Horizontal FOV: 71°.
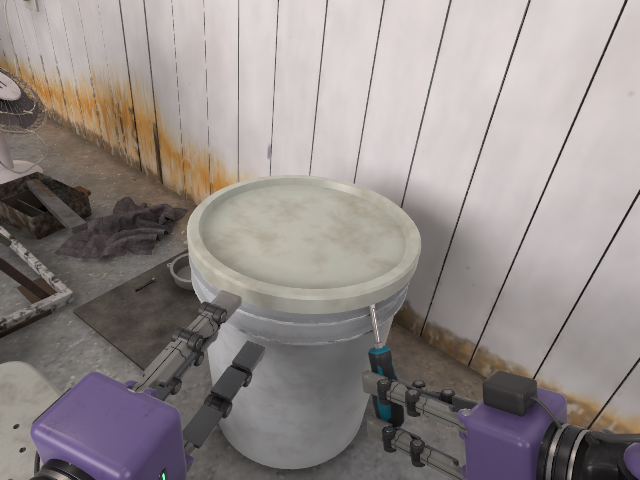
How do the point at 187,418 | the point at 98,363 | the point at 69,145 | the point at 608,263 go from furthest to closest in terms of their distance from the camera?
1. the point at 69,145
2. the point at 98,363
3. the point at 187,418
4. the point at 608,263

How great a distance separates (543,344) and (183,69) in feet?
3.20

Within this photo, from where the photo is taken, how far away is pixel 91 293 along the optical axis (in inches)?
37.16

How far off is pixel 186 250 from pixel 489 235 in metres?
0.69

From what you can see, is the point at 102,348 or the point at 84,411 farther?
the point at 102,348

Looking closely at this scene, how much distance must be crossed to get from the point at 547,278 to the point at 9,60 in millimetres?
1987

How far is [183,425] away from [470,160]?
0.62m

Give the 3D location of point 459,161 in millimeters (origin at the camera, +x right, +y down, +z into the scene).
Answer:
(227, -128, 732)

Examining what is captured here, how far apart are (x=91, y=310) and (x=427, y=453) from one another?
2.382ft

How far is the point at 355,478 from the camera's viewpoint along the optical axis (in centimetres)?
67.8

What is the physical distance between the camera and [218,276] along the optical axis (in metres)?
0.48

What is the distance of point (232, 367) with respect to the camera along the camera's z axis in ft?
1.40

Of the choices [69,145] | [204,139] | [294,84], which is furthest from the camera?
[69,145]

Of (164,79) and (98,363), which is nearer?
(98,363)

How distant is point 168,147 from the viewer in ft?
4.12

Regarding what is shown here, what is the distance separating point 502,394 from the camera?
14.96 inches

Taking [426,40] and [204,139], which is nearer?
[426,40]

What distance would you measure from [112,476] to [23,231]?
1.03m

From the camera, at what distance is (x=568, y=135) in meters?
0.62

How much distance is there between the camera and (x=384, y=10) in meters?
0.71

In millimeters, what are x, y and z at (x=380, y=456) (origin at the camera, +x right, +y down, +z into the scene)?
(96, 343, 712)

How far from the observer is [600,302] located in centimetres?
67.7

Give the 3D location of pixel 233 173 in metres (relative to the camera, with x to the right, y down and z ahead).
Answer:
(-0.215, -0.165, 1.116)
